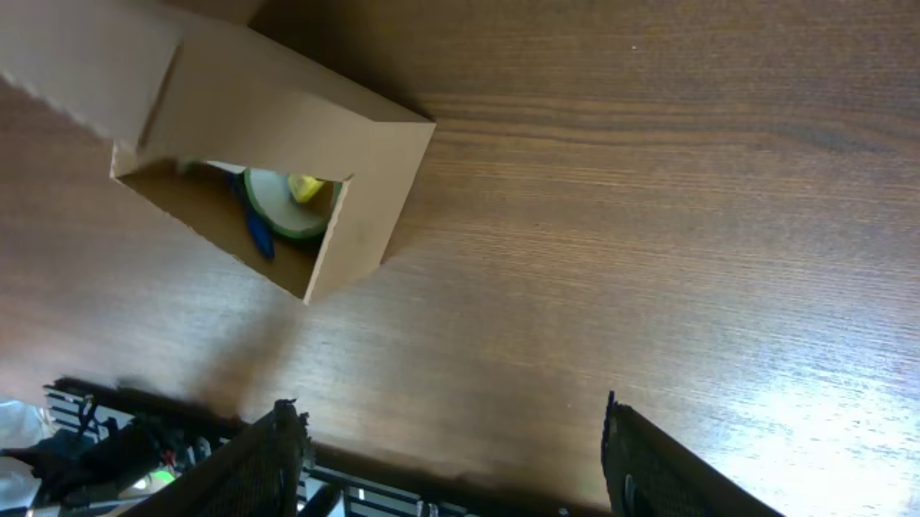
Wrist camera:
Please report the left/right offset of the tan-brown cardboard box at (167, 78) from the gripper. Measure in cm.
left: 9.5 cm

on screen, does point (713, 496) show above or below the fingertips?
below

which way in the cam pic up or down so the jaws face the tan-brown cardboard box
up

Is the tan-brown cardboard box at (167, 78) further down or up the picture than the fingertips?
up

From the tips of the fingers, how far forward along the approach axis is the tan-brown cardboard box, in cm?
about 8.9 cm

